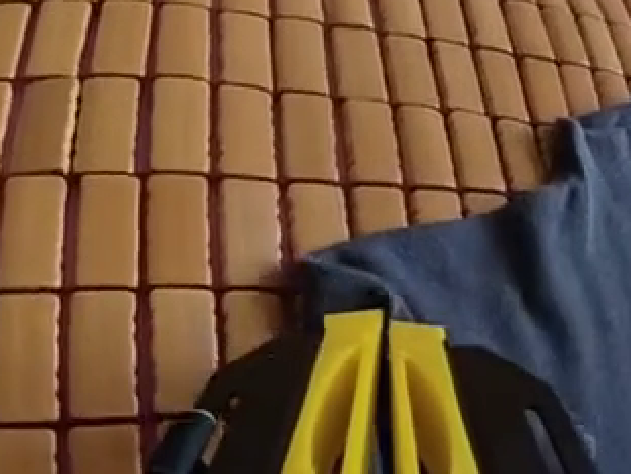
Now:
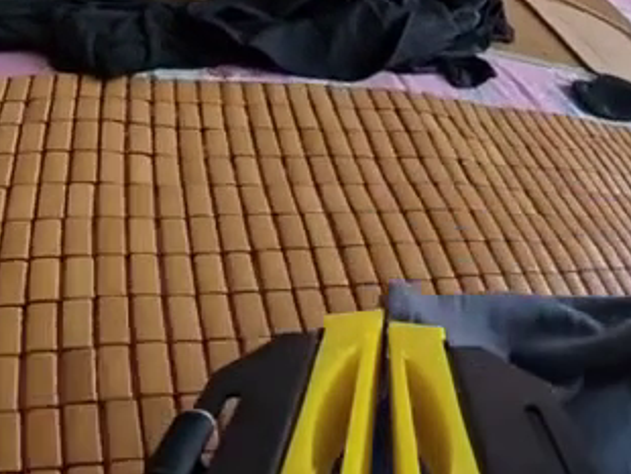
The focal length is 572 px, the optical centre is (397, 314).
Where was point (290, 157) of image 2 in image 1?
out of view
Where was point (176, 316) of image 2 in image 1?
[232, 43]
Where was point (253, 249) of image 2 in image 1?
out of view
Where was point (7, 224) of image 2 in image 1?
out of view
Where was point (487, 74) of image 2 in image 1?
out of view
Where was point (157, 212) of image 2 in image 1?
out of view
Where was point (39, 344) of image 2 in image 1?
out of view
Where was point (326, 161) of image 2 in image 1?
out of view
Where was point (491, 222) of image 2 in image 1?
out of view
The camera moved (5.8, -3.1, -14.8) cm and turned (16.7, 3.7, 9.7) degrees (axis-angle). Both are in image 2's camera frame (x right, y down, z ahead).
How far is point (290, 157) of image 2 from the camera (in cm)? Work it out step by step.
In image 1: out of view, so can't triangulate
Depth ~ 49.7 cm
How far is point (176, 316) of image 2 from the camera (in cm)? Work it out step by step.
In image 1: (232, 43)
Lens distortion: too large to triangulate
Depth ~ 36.1 cm
